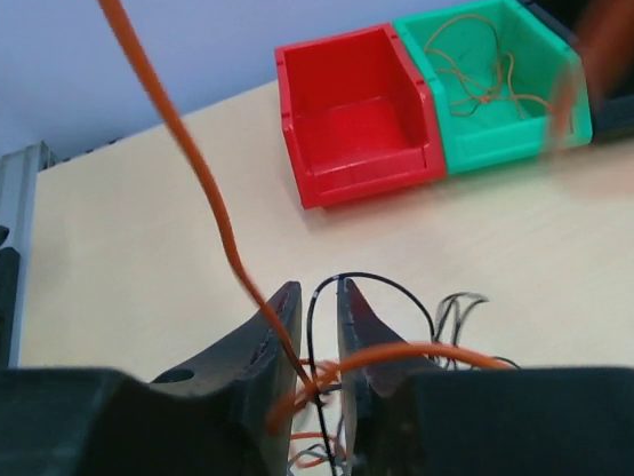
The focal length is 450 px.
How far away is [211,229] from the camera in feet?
1.35

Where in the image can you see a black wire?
(390, 283)

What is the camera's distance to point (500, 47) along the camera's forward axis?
0.45m

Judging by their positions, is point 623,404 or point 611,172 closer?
point 623,404

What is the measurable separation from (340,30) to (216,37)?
168 millimetres

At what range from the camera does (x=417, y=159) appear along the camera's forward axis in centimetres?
35.8

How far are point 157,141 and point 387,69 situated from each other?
0.897ft

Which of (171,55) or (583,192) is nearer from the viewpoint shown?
(583,192)

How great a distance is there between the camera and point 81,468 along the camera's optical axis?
3.0cm

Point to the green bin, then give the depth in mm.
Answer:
[492,63], 465 mm

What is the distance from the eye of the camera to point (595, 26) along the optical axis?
458 mm

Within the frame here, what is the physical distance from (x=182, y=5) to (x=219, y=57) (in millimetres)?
75

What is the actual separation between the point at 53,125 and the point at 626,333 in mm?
631

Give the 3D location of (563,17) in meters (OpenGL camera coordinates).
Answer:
(0.255, 0.227, -0.448)

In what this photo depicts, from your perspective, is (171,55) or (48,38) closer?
(48,38)

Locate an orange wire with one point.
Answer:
[195, 160]

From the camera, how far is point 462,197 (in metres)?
0.38

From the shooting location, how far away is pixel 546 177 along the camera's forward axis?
370 mm

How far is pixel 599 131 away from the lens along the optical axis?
1.144 ft

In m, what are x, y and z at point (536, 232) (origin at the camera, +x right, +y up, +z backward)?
(0.167, 0.004, -0.336)
